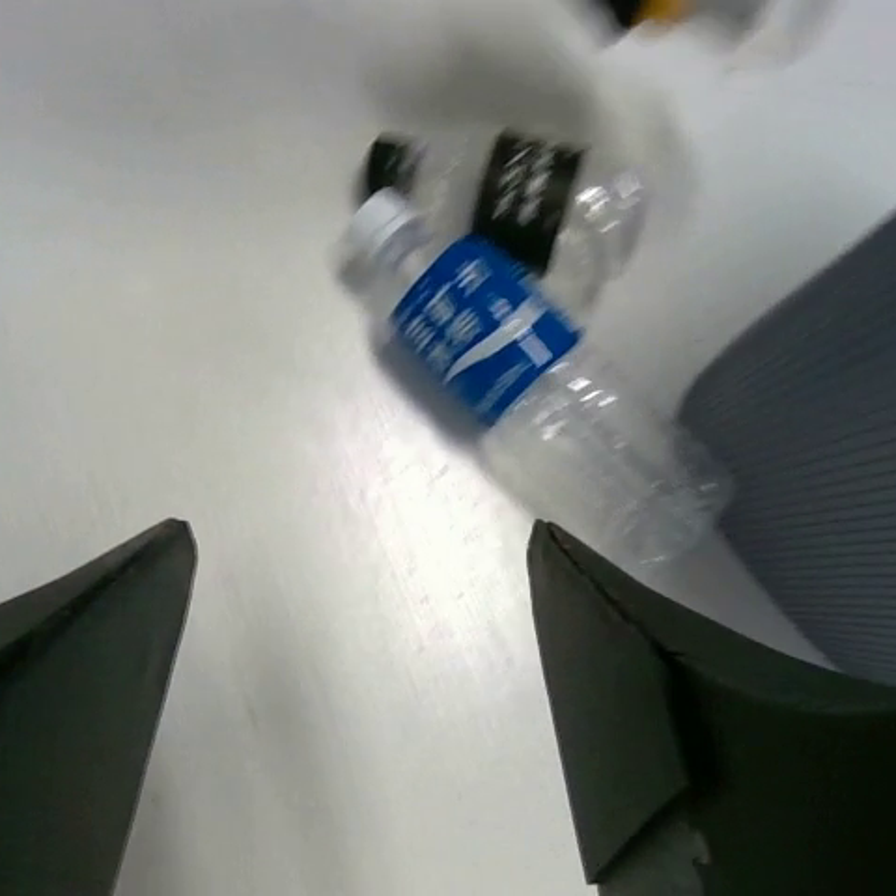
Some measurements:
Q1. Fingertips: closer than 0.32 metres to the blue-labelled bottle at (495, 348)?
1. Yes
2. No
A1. 1

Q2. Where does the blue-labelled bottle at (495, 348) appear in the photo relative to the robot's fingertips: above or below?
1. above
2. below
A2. 1

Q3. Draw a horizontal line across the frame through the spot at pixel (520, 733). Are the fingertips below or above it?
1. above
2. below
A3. 1

